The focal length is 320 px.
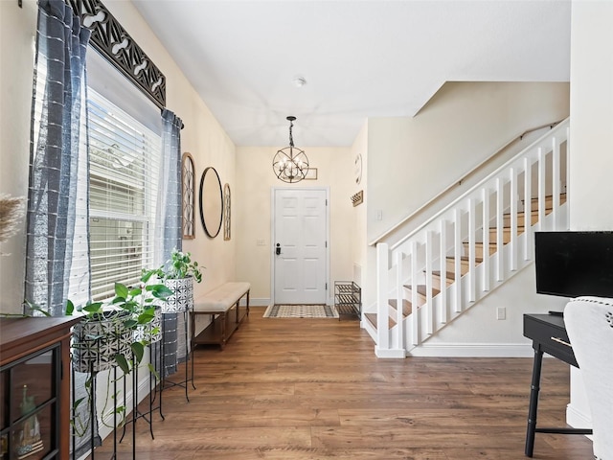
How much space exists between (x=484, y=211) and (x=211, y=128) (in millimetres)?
3100

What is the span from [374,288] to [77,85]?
347 cm

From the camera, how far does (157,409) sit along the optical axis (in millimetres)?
2104

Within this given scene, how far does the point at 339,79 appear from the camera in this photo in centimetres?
293

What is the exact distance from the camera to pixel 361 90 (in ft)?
10.4

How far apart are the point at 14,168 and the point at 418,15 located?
236cm

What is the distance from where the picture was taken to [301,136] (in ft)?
15.4

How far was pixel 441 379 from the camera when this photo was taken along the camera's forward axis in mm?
2551

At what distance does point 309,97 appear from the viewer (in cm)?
331

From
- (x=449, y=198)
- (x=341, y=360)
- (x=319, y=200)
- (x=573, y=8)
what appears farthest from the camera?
(x=319, y=200)

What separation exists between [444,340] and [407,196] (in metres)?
1.69

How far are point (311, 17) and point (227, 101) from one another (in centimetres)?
159

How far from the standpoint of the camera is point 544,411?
210 cm

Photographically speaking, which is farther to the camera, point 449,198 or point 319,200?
point 319,200

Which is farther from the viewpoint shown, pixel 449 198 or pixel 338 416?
pixel 449 198

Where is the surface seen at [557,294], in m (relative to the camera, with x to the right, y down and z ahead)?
(1.41, 0.36, 1.78)

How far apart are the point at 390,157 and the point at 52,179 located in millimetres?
3377

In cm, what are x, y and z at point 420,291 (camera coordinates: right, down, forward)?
(121, 65, 336)

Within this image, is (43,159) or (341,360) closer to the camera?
(43,159)

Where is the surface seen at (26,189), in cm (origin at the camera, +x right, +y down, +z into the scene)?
(-111, -16, 126)

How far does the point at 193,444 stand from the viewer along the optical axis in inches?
69.4

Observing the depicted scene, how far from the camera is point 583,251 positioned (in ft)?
5.50

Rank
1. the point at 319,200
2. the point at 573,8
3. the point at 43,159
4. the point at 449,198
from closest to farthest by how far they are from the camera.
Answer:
1. the point at 43,159
2. the point at 573,8
3. the point at 449,198
4. the point at 319,200
